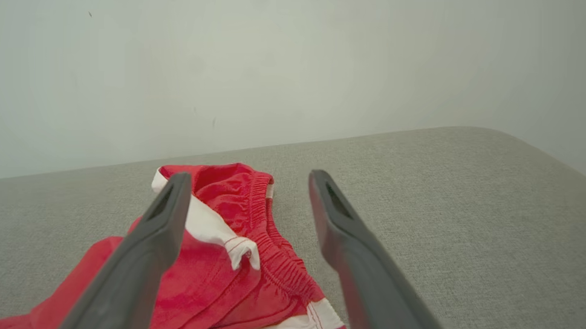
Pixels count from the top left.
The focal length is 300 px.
(1) How far apart are the surface at [158, 247] and the surface at [367, 69] in real space, point to point?
Solution: The 3D distance between the surface at [158, 247] and the surface at [367, 69] comes to 58.5cm.
(2) What's the range from the camera to the surface at [512, 164]?
Solution: The z-distance from the camera to the surface at [512, 164] is 37.2cm.
(3) What distance separates the surface at [158, 247] from the camera?
Solution: The scene depth at the surface at [158, 247] is 7.8cm.
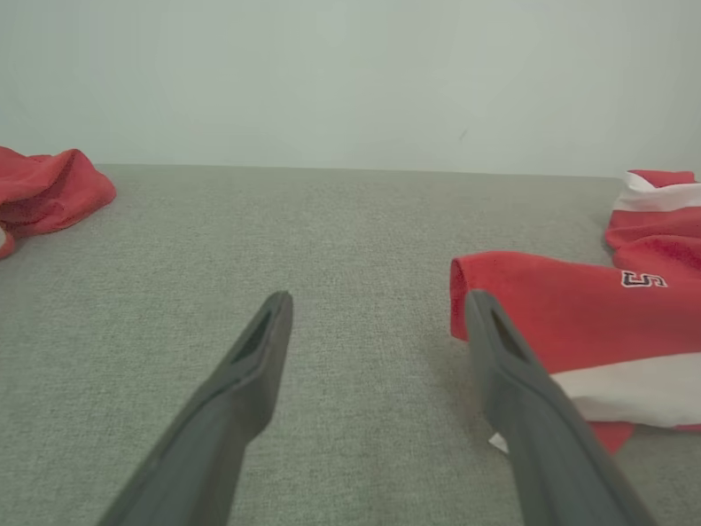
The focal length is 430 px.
(4) How far apart are the surface at [386, 332] and the surface at [305, 60] in real space, point to point?
Solution: The 3D distance between the surface at [386, 332] and the surface at [305, 60] comes to 46.2cm.
(5) What's the range from the camera to the surface at [415, 227]?
Solution: The z-distance from the camera to the surface at [415, 227] is 33.5cm.
(6) What distance separates the surface at [302, 276] from the camera?
Solution: The scene depth at the surface at [302, 276] is 27.5cm.
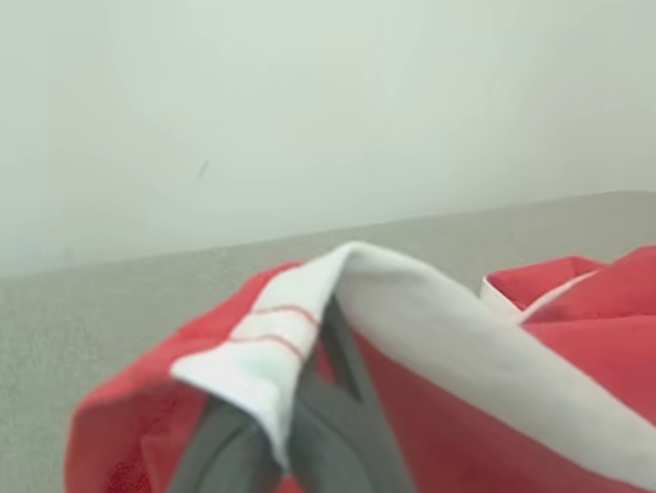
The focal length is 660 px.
(7) How far apart are the surface at [502, 435] and the surface at [95, 3] in real space, point to point?
Solution: The 3D distance between the surface at [502, 435] and the surface at [95, 3] comes to 47.7cm.
(8) What's the range from the camera to the surface at [34, 253]?
Solution: The z-distance from the camera to the surface at [34, 253] is 54.3cm.
(9) What distance separates the surface at [502, 435] from the camera?
Solution: The scene depth at the surface at [502, 435] is 13.2cm.
